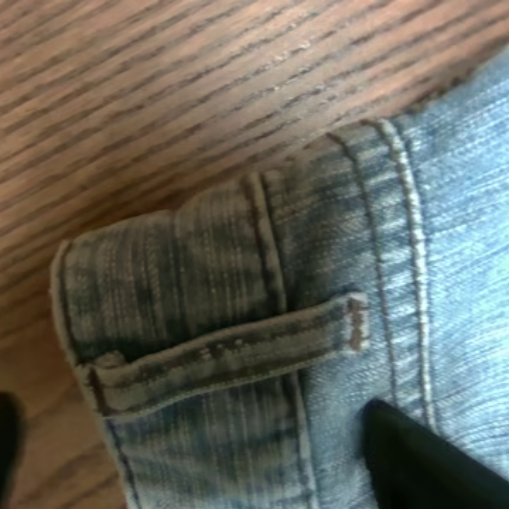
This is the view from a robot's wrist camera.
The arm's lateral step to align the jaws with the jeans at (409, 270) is 4.4 cm right.
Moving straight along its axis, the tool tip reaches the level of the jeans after 1.1 cm.
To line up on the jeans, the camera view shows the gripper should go up.
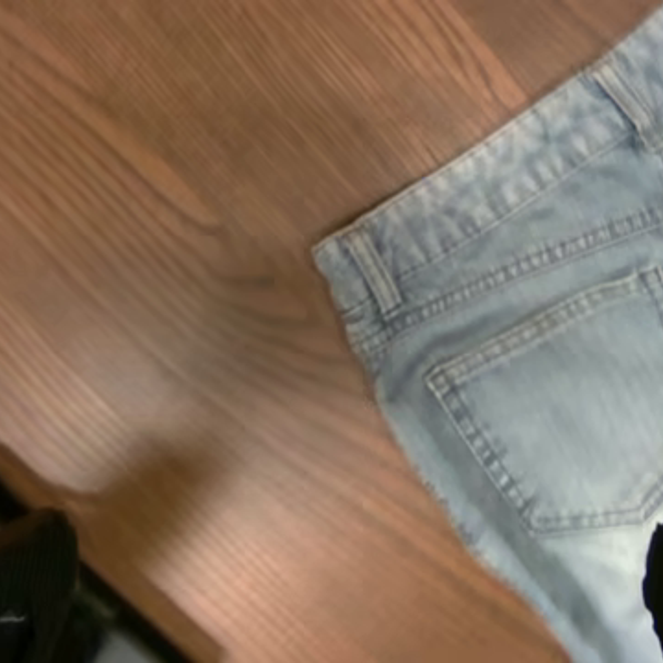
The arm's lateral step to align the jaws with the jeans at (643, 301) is 15.0 cm right.
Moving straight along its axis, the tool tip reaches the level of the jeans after 22.7 cm.
